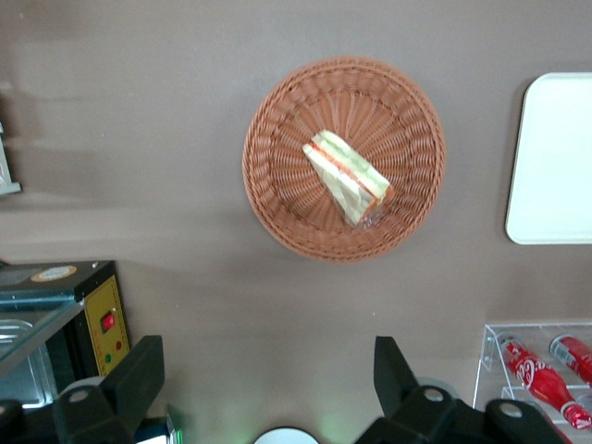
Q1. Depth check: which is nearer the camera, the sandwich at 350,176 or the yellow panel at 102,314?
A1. I'd say the sandwich.

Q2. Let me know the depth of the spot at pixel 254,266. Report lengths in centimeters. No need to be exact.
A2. Somewhere near 62 cm.

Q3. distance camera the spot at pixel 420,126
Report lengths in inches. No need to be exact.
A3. Depth: 20 in.

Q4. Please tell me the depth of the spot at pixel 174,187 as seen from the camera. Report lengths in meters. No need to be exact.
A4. I'd say 0.58 m.

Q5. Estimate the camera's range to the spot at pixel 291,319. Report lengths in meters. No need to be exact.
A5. Maybe 0.64 m.

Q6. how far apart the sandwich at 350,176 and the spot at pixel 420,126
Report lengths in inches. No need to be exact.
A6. They're about 6 in apart.

